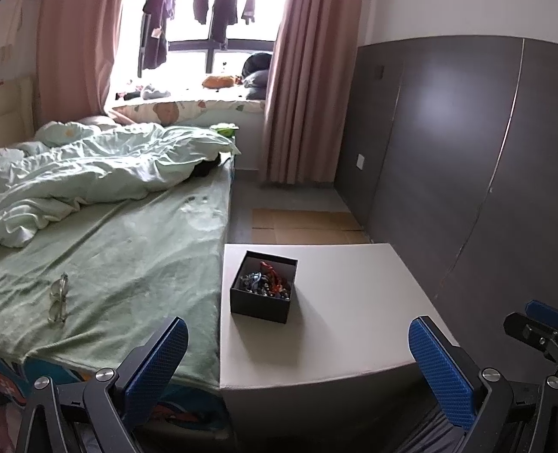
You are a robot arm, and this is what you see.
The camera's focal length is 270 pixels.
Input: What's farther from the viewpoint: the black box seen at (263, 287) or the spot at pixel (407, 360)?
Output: the black box seen at (263, 287)
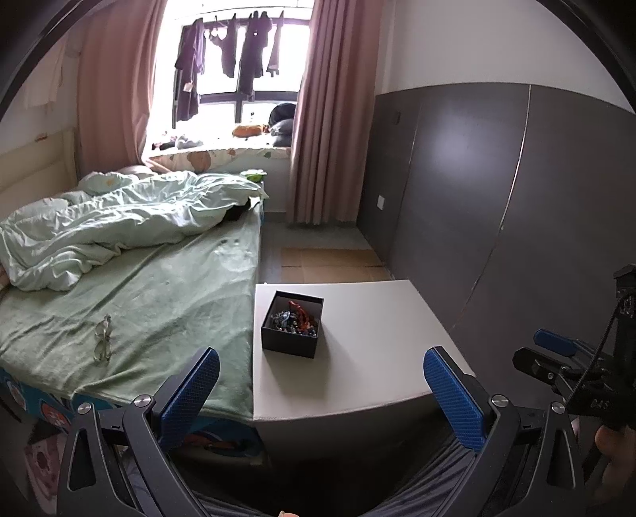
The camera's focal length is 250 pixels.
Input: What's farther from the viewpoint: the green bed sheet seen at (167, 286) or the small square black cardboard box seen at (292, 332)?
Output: the green bed sheet
